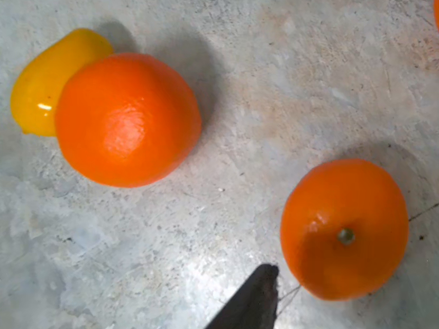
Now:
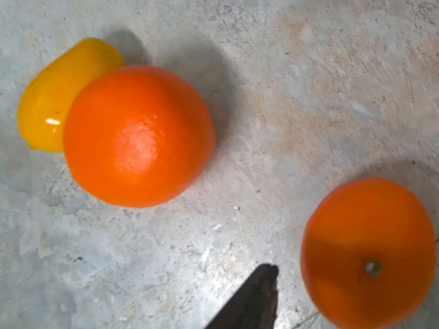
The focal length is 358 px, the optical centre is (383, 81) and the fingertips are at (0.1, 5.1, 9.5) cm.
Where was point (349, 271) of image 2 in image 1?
[326, 241]
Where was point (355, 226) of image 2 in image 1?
[331, 201]
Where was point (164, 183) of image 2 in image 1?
[152, 163]
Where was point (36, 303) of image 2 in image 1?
[26, 282]
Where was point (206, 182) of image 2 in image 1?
[191, 166]
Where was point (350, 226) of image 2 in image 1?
[326, 201]
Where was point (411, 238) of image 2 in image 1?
[384, 212]
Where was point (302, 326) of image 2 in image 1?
[283, 300]
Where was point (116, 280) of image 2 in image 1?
[104, 259]
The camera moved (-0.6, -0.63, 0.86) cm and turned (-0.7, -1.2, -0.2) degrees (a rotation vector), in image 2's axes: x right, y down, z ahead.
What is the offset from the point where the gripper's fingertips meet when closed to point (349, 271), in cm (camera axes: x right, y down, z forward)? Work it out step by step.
Match in image 1: (326, 241)
Lens distortion: small
Without the rotation = (326, 241) rotated by (0.7, 1.2, 0.2) degrees = (333, 235)
Shift in y = 235 - 271 = -36 px
Pixels from centre = 235 - 81 = 154 px
Depth = (focal length · move down - pixels from centre · move ahead) / shift = (358 · (-0.63) - 154 · 0.86) / (-36) = (-225.54 - 132.44) / (-36) = -357.98 / (-36) = 9.9 cm
Right of the camera ≈ -0.9 cm
Down from the camera ≈ 4.9 cm
From the fingertips = (right, down, depth) - fingertips = (-0.9, 4.9, 9.9) - (0.1, 5.1, 9.5) = (-1.0, -0.2, 0.4) cm
Would closing now pinch that exact spot? yes
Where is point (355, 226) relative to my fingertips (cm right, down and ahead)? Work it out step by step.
Match in image 1: (331, 201)
Lens distortion: small
Without the rotation = (331, 201) rotated by (0.7, 1.2, 0.2) degrees = (338, 196)
Shift in y = 196 - 226 = -30 px
Pixels from centre = 196 - 81 = 115 px
Depth = (focal length · move down - pixels from centre · move ahead) / shift = (358 · (-0.63) - 115 · 0.86) / (-30) = (-225.54 - 98.9) / (-30) = -324.44 / (-30) = 10.8 cm
Right of the camera ≈ -0.8 cm
Down from the camera ≈ 4.1 cm
From the fingertips = (right, down, depth) - fingertips = (-0.8, 4.1, 10.8) - (0.1, 5.1, 9.5) = (-0.9, -1.0, 1.3) cm
Would closing now pinch that exact spot? no
